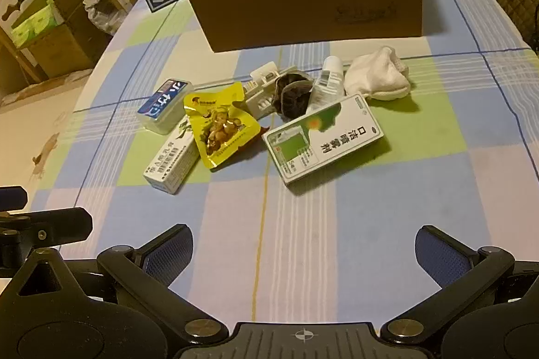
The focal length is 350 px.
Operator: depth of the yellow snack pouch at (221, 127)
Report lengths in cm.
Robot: About 40.0 cm.
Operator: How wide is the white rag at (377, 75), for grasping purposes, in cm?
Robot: I'd put it at 8.2 cm.
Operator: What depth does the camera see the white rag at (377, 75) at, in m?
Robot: It's 0.384 m away.
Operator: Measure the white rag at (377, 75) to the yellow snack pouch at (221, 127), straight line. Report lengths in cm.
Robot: That's roughly 19.2 cm.
